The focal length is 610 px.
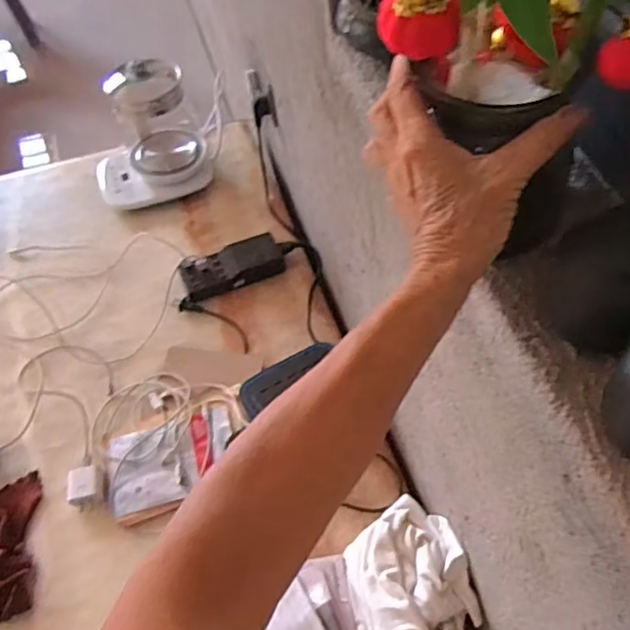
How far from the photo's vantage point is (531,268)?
0.380 meters

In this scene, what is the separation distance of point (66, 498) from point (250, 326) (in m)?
0.350

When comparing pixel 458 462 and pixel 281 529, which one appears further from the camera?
pixel 458 462

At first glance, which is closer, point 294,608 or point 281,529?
point 281,529

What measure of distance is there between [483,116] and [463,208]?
5.6 centimetres

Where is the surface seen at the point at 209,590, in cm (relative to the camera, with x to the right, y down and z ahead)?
(-3.9, 10.6, 23.1)

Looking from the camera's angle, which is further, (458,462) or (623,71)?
(458,462)

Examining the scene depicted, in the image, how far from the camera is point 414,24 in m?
0.302

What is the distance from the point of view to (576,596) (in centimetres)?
38.4

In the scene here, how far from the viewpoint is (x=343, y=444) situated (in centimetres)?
27.8

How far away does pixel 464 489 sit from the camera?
0.580m

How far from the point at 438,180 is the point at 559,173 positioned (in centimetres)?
12.1

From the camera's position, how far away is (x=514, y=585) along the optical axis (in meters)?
0.507

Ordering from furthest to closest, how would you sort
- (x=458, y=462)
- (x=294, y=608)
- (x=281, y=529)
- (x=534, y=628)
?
(x=294, y=608), (x=458, y=462), (x=534, y=628), (x=281, y=529)

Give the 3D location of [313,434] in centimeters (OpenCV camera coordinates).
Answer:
(0.1, 5.4, 26.9)

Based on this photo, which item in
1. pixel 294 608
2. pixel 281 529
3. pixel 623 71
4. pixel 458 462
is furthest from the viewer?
pixel 294 608

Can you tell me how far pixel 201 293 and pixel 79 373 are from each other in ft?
0.725

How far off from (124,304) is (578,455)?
829 millimetres

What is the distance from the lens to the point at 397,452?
825 millimetres

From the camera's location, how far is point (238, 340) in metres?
0.948

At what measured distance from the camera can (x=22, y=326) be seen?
994 mm

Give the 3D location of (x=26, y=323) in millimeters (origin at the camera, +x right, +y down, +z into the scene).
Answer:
(-449, 18, 997)

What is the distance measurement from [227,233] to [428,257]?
2.776ft
